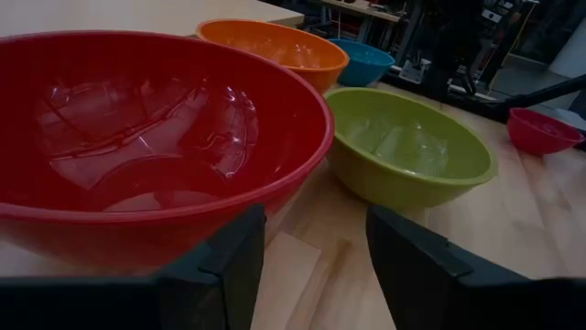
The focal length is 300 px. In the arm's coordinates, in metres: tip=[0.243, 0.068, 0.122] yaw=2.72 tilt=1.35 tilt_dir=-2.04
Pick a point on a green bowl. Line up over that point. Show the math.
Green bowl: at (409, 159)
Spot straight below the gripper: below the image
Gap right in the image: about 0.150 m
Gap up in the image: about 0.230 m
Image right, in the arm's axes = (cos(yaw), sin(yaw)) = (cos(2.72), sin(2.72)) = (-0.912, 0.409)
Image up, in the arm's axes = (-sin(yaw), cos(yaw)) = (-0.409, -0.912)
Move = gap right * image right + gap up * image up = 0.150 * (-0.912, 0.409) + 0.230 * (-0.409, -0.912) = (-0.231, -0.148) m
Target = tip + move = (0.243, 0.068) + (-0.231, -0.148) = (0.012, -0.080) m
Length of the move = sqrt((-0.231)^2 + (-0.148)^2) = 0.274 m
Lined up before moving (within 0.02 m)? 0.274 >= 0.02, so no
